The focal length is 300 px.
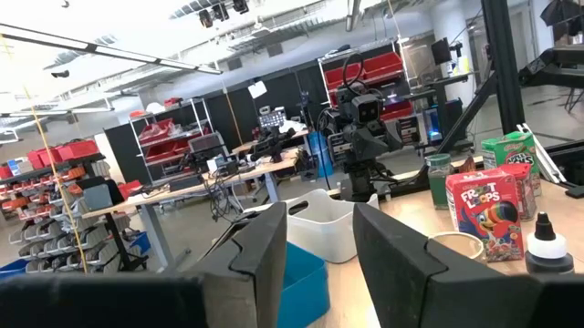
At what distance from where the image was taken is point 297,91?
178.39 inches

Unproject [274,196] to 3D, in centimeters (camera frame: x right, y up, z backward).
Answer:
(-16.6, -24.1, -242.3)

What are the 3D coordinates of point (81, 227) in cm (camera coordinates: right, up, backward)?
(-182.4, -51.9, -250.7)

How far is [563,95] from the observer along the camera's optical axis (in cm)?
457.9

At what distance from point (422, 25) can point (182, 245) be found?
4526 mm

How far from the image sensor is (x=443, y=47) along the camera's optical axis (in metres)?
3.608

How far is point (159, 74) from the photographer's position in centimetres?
494.6

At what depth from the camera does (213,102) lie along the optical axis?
4.700 metres

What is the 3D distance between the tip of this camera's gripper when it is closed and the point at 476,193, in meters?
0.378

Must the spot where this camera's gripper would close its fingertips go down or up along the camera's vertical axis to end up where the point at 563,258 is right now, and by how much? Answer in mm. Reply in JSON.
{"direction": "down", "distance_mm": 63}

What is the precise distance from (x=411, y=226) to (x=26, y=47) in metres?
5.191

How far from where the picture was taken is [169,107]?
4747 millimetres

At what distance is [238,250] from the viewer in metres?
0.070

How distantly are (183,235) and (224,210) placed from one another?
23.64 inches

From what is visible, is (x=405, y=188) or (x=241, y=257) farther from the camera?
(x=405, y=188)

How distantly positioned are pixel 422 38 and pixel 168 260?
4.378 metres

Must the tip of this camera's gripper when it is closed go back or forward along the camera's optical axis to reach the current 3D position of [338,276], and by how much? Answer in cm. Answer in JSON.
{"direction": "forward", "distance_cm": 36.6}

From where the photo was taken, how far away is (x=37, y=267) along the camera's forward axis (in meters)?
2.698

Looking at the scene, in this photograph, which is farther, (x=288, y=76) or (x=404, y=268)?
(x=288, y=76)

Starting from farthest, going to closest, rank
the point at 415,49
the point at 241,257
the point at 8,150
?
the point at 8,150 > the point at 415,49 > the point at 241,257

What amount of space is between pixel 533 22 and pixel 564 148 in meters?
4.761

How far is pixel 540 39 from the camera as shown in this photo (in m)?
4.056

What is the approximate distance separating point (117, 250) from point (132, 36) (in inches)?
113.71

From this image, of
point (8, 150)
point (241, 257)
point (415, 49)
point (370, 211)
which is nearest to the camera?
point (241, 257)

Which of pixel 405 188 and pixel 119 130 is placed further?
pixel 119 130

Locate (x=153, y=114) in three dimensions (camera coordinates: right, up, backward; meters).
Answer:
(-2.293, 0.857, -4.791)

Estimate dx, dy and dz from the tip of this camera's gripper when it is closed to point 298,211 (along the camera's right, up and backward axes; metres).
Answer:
(0.000, -0.084, -0.572)
